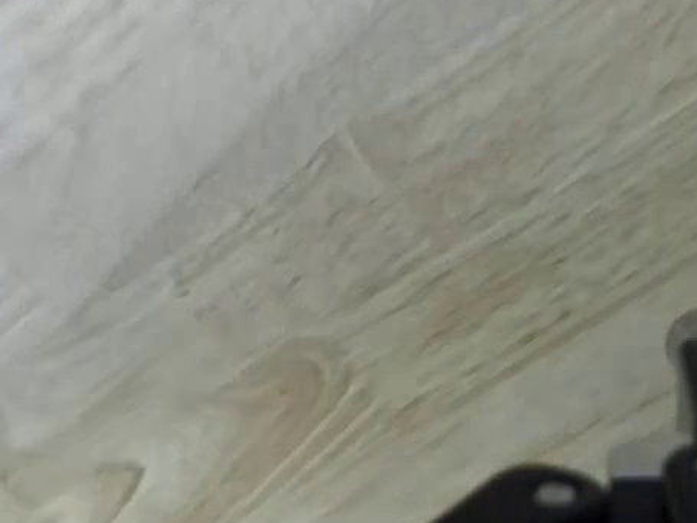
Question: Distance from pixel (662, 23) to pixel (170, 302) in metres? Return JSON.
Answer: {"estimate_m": 0.205}

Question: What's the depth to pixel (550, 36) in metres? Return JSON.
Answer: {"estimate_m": 0.375}

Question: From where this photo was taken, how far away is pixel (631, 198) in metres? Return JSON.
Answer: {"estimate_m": 0.389}

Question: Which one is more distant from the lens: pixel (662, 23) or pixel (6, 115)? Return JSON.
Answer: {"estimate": "pixel (6, 115)"}

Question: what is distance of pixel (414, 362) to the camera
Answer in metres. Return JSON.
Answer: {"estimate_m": 0.427}

